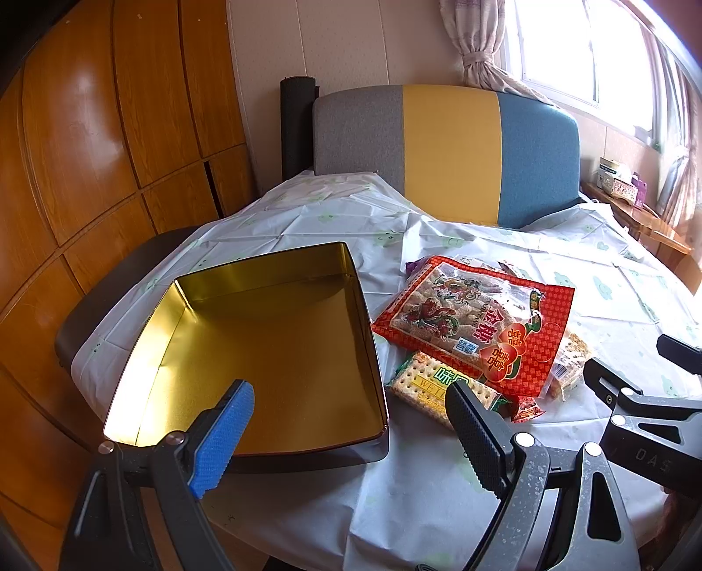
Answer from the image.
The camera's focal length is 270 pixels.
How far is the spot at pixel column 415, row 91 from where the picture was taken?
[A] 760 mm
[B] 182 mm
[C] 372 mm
[A] 760 mm
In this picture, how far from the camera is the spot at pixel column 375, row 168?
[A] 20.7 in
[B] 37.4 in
[B] 37.4 in
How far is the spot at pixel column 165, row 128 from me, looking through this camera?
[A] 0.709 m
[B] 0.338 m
[A] 0.709 m
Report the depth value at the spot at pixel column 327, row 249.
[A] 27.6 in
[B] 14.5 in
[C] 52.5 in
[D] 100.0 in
[B] 14.5 in
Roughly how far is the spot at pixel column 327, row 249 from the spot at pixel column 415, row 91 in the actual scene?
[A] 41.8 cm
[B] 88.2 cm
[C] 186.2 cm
[B] 88.2 cm
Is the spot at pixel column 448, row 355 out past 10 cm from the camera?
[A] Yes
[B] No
[A] Yes
